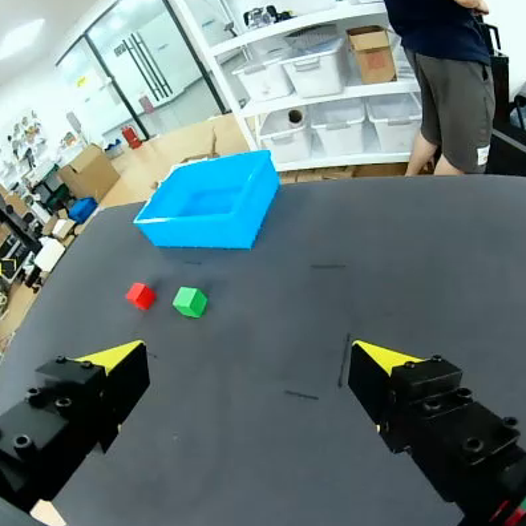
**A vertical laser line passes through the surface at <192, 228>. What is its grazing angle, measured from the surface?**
4°

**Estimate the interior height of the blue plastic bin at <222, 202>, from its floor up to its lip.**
0.07 m

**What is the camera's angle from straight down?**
45°

